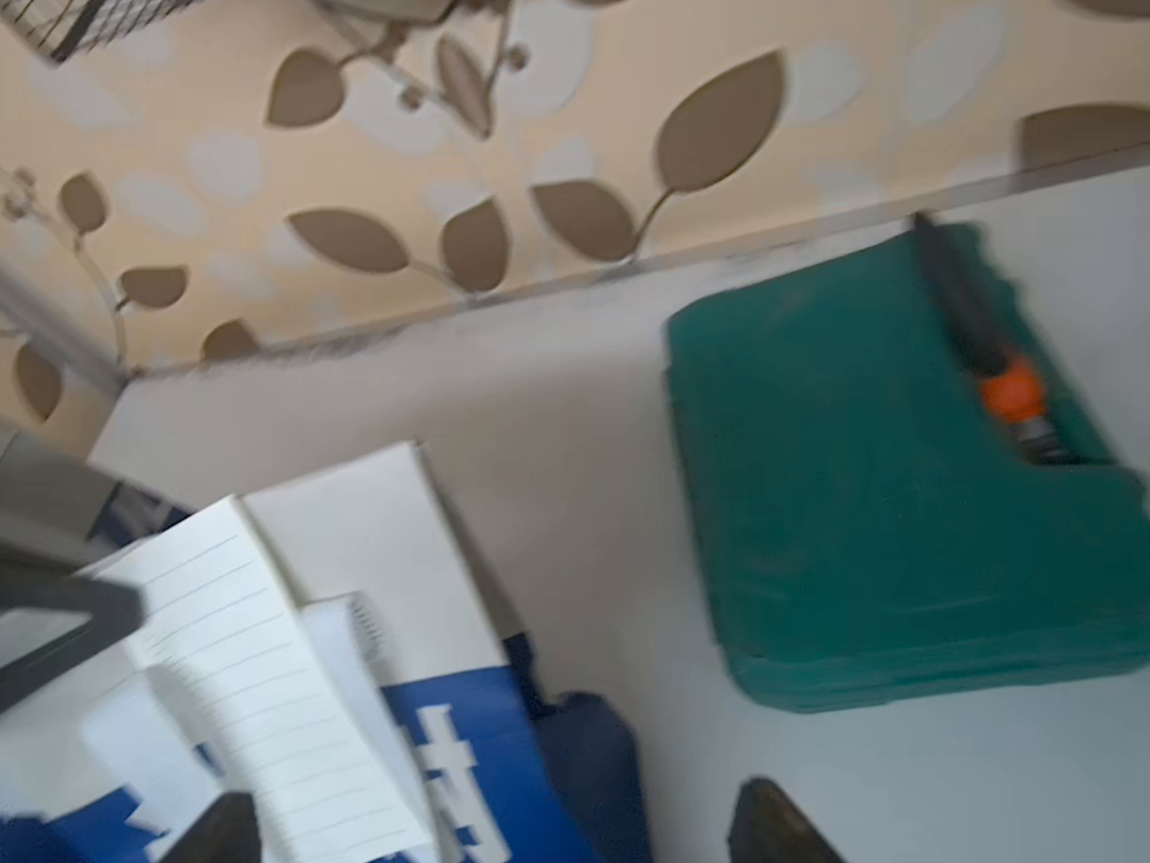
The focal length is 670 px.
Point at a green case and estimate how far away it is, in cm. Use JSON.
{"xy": [912, 563], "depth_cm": 30.3}
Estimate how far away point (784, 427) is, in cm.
36.4
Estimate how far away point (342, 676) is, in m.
0.227
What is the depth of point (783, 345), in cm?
38.9
